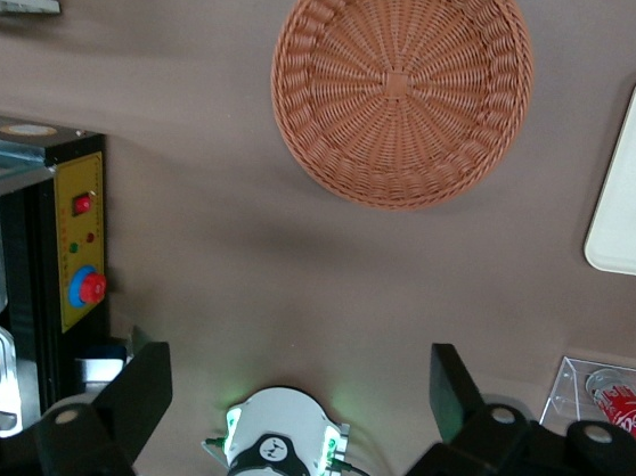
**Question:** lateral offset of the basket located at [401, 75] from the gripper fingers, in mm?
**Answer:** 93 millimeters to the right

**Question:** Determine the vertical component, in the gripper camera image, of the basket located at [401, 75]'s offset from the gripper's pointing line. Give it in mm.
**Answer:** 149 millimeters up

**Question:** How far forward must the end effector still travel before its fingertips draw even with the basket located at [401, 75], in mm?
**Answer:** ~403 millimeters

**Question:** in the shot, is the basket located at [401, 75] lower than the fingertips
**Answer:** no

